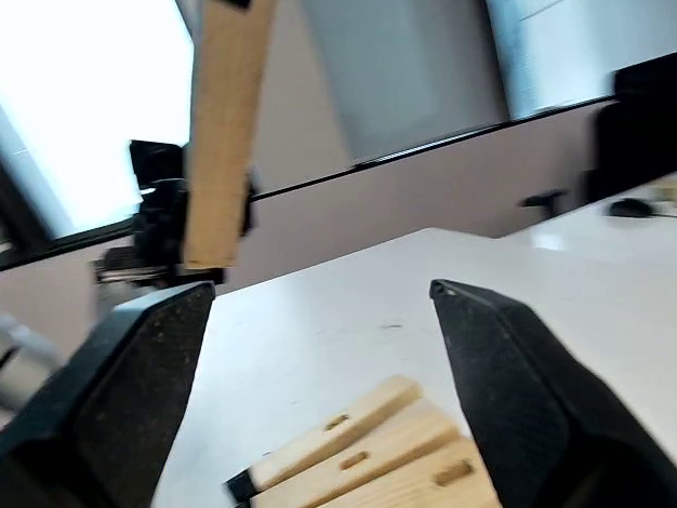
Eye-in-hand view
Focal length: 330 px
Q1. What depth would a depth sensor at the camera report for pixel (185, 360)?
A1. It's 8.0 centimetres away.

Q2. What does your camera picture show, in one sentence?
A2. It shows a white table in a bright room, with slotted wooden pieces lying between two dark gripper fingers and another wooden bar hanging at the upper left.

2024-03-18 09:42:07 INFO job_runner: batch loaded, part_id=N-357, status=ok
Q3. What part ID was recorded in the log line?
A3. N-357

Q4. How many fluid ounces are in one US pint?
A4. 16 fluid ounces

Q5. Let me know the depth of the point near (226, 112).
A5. Close to 17.9 centimetres.

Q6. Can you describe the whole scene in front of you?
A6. Between my two dark gripper fingers is a white tabletop with several pale wooden pieces lying side by side, each with a slot cut into it. Another wooden bar hangs down into view at the upper left. Behind the table are a pale wall, bright windows and some blurry dark objects.

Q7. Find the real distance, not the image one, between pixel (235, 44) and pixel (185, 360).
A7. Around 15.6 centimetres, point to point.

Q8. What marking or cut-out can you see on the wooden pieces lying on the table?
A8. Small elongated slots

